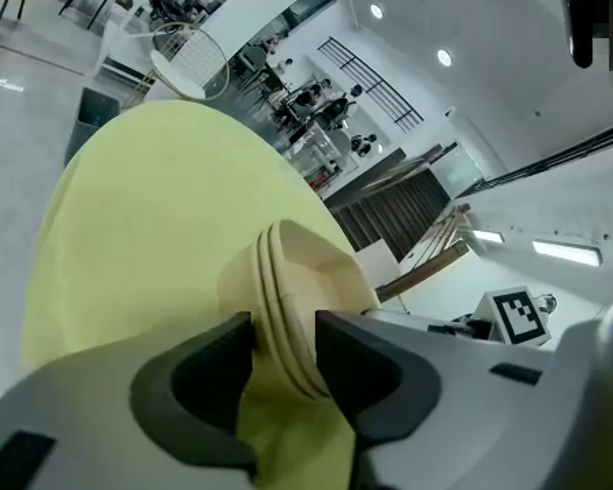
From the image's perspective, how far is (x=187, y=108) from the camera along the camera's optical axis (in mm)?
221

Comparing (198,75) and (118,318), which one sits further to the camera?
(198,75)

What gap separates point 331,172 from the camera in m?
2.384

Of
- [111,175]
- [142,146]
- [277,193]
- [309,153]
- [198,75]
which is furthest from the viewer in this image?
[198,75]

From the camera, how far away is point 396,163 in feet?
7.965

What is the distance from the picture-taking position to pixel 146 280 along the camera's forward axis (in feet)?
0.305

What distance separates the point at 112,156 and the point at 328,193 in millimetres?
2691

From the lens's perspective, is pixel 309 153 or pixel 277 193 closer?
pixel 277 193

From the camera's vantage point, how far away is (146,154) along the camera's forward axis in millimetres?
129

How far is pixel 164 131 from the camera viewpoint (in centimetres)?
16.0

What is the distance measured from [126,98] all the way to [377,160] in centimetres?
265.3

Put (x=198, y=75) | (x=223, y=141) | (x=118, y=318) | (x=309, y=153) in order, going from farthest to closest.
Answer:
(x=198, y=75) → (x=309, y=153) → (x=223, y=141) → (x=118, y=318)

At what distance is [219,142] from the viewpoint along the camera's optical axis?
252 millimetres

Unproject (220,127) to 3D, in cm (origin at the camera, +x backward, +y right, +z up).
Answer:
(-27.8, -13.6, 18.6)

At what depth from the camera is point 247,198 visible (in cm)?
23.9

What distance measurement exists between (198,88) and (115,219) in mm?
1431

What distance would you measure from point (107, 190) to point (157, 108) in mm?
149

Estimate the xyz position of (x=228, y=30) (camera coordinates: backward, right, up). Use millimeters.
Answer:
(-856, -482, 1393)

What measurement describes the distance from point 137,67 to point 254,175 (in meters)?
1.809

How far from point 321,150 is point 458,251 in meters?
2.568

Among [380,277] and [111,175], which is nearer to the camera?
[111,175]

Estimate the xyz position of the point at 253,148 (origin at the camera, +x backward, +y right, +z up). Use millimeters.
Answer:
(-355, -100, 184)

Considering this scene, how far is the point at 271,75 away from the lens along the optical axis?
273.0 cm
